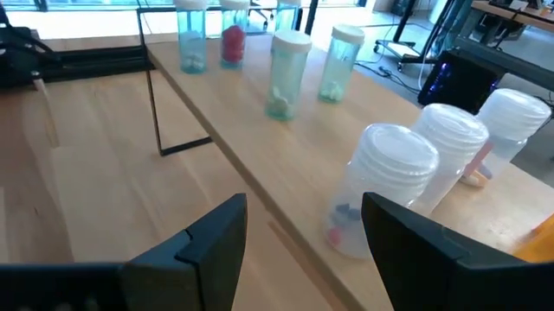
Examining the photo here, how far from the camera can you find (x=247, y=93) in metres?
0.241

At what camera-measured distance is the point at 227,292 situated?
0.079 metres

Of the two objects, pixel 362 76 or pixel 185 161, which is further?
pixel 185 161

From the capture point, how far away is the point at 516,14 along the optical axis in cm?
215.8

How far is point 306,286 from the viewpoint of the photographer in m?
0.275

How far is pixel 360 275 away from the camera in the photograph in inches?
5.17

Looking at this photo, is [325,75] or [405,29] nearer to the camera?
[325,75]

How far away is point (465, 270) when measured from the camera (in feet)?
0.181

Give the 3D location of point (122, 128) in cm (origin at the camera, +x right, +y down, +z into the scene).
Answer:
(-23.1, -4.0, 40.1)

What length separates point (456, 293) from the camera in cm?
5.8

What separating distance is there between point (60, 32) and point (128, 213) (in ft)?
9.875

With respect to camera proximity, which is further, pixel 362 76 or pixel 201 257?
pixel 362 76

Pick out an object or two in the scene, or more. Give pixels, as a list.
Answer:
- clear bottle [385,190]

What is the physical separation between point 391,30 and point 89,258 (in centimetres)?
434.0

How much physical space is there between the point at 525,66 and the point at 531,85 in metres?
0.262

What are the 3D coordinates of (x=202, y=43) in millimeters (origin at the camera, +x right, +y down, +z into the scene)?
(-70, -98, 243)

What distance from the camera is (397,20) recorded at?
13.426 ft

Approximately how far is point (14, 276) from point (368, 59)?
3492 mm
